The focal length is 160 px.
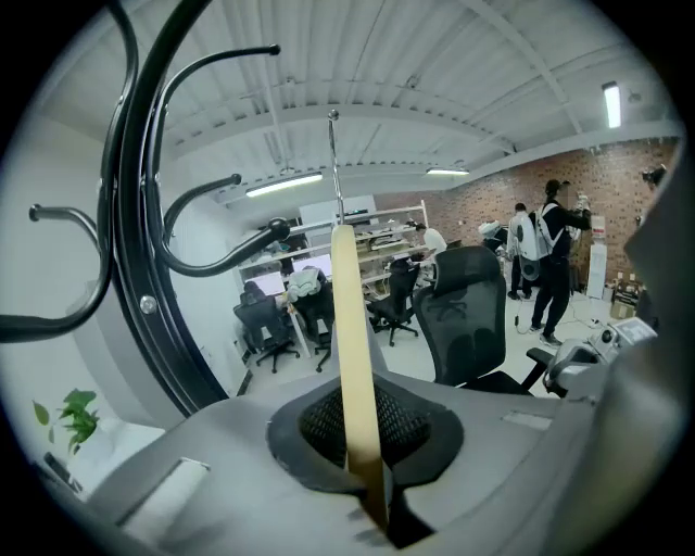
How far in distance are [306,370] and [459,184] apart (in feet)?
17.484

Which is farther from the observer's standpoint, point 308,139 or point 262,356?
point 262,356

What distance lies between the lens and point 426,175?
11.387 feet

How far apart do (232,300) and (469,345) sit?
9.549ft

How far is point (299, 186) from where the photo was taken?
9.755 ft

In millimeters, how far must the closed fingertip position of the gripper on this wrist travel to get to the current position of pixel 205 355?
1835

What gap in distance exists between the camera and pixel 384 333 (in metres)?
2.260

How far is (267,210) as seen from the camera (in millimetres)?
3003

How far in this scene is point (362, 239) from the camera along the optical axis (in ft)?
9.765

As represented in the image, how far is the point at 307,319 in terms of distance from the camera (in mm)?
1725

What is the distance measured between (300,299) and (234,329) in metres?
1.371

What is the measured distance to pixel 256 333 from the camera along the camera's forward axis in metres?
1.776

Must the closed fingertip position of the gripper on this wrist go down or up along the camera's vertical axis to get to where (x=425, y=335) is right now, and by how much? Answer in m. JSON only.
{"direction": "down", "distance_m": 0.190}

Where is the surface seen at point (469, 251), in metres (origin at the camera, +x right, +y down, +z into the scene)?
(0.539, -0.129, 0.645)

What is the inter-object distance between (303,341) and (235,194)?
2837 millimetres

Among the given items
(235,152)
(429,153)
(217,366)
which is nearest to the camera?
(217,366)

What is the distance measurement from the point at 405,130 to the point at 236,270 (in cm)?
354.9

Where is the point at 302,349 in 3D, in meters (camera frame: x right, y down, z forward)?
(-0.723, 1.035, 2.276)

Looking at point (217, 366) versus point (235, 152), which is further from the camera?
point (235, 152)

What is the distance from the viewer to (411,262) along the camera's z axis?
1803mm

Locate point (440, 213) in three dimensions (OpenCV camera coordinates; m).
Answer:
(2.813, -2.099, 4.586)

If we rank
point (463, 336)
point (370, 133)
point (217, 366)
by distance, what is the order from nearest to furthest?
point (463, 336) → point (217, 366) → point (370, 133)

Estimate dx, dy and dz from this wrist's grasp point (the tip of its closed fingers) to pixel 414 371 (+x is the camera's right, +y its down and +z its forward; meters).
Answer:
(0.659, 0.922, 1.424)

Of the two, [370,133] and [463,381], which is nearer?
[463,381]

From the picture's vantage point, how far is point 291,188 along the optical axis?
2956 millimetres

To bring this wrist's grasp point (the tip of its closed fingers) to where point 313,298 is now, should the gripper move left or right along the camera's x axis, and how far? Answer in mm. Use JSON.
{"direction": "left", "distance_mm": 387}

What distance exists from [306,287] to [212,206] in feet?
7.817
